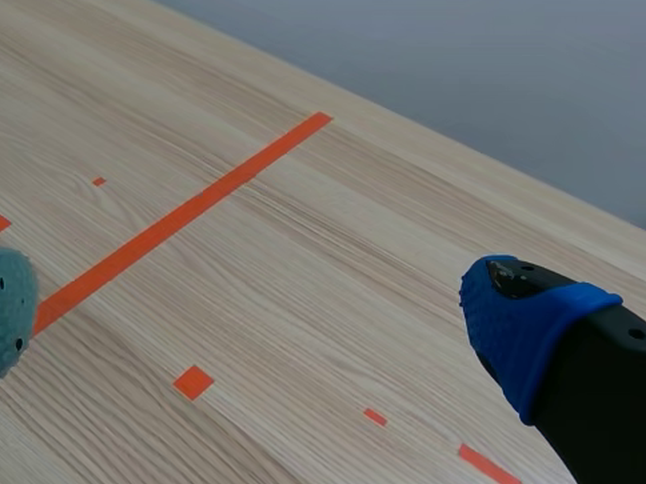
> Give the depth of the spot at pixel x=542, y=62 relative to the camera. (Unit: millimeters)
around 1089 mm
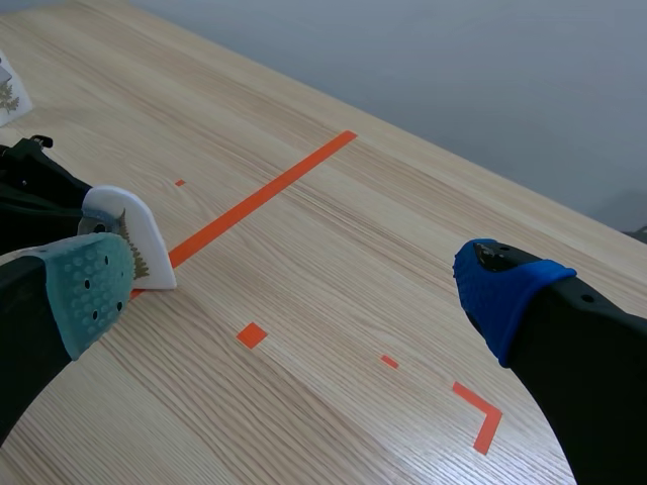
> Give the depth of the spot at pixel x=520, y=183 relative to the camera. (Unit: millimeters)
around 1304 mm
